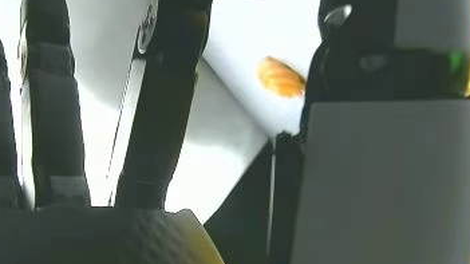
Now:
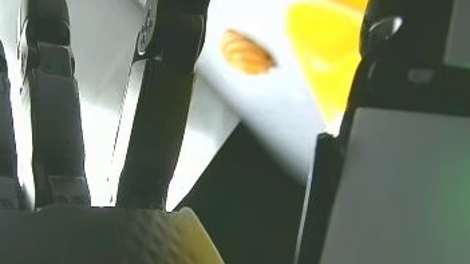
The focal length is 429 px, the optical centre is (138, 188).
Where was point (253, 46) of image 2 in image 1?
[290, 71]
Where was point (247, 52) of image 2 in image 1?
[283, 77]
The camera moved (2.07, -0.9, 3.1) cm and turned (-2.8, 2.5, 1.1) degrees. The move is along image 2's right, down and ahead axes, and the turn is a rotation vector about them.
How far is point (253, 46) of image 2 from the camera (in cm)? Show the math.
Same point in image 1: (290, 71)
Lens distortion: small
With the camera's turn undone = (290, 71) rotated by (2.8, -2.5, -1.1) degrees = (269, 47)
Parallax in x = 269 - 253 = 16 px
Pixels from centre = 269 - 138 = 131 px
Depth = (focal length · move right - pixels from centre · move ahead) / parallax = (429 · 2.07 - 131 · 3.1) / 16 = (888.03 - 406.1) / 16 = 481.93 / 16 = 30.1 cm
